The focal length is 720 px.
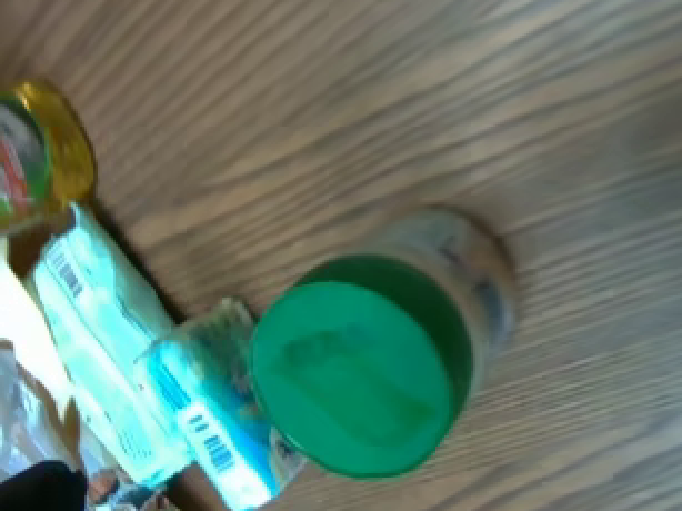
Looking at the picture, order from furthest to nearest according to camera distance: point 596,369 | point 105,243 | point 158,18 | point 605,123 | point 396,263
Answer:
point 105,243, point 158,18, point 596,369, point 605,123, point 396,263

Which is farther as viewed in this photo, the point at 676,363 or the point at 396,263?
the point at 676,363

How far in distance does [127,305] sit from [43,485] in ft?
0.800

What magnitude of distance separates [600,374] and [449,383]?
9.5 centimetres

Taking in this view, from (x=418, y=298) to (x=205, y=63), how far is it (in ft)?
0.495

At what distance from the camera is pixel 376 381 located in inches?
8.38

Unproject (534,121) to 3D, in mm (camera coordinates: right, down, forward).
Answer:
(69, -48, 249)

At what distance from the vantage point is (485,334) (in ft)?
0.755

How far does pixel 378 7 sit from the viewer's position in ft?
0.859

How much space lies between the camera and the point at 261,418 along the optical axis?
299mm

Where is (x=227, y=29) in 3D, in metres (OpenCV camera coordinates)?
(-0.043, -0.089, 0.292)

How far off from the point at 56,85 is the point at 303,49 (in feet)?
0.404

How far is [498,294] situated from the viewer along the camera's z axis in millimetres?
249

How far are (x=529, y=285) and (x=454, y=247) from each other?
4.5cm

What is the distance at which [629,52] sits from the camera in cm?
22.7

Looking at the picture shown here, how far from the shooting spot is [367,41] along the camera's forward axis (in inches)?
10.54

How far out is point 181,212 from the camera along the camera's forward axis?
1.087 ft

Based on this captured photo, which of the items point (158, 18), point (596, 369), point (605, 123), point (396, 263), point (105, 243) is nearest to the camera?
point (396, 263)

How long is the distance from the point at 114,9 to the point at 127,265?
4.28 inches

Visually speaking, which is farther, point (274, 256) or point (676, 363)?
point (274, 256)

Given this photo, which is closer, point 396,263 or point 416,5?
point 396,263

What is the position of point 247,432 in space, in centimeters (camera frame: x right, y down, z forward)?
(-3.4, 6.9, 29.3)

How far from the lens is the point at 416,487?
1.062ft
